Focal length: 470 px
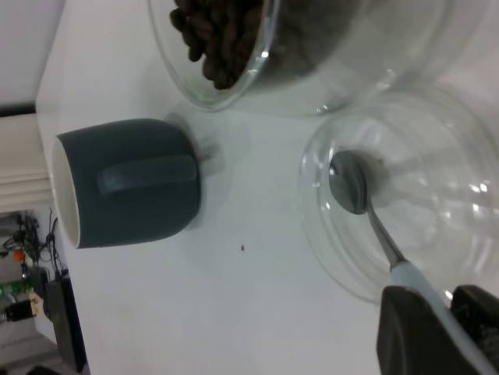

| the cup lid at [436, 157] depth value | 176 mm |
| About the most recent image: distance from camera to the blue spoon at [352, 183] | 203 mm |
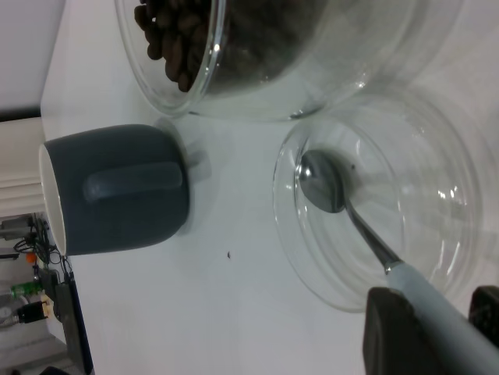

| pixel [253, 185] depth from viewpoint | 269 mm |
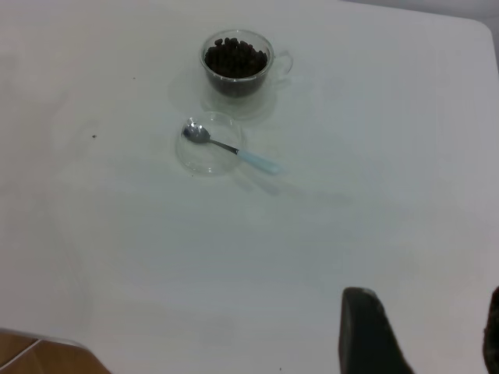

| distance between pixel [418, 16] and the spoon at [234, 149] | 374 mm |
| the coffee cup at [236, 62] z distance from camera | 560 mm |
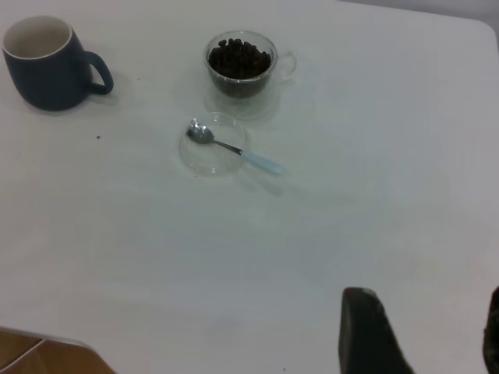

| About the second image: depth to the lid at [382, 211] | 185 mm |
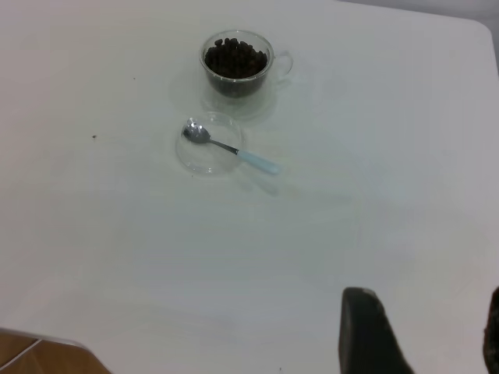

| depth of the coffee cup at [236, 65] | 558 mm |
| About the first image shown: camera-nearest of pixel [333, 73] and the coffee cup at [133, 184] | pixel [333, 73] |
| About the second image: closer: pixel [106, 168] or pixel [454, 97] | pixel [454, 97] |
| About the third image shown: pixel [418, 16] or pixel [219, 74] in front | pixel [219, 74] |
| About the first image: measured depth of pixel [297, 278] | 265 mm |
